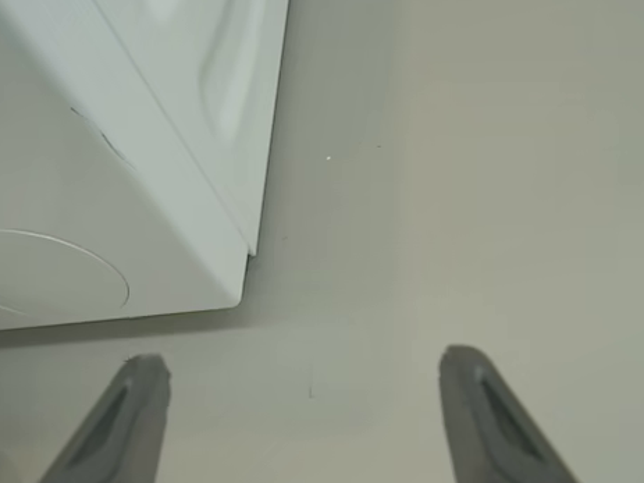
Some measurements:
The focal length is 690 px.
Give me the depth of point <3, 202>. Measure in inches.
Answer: Point <3, 202> sits about 14 inches away.
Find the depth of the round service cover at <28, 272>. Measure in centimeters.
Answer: Maybe 41 centimeters.
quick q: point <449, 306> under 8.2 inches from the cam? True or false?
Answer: false
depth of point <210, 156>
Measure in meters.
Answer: Approximately 0.41 meters.
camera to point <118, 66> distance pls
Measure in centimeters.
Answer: 33 centimeters.
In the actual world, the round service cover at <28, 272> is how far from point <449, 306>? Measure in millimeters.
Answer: About 256 millimeters.
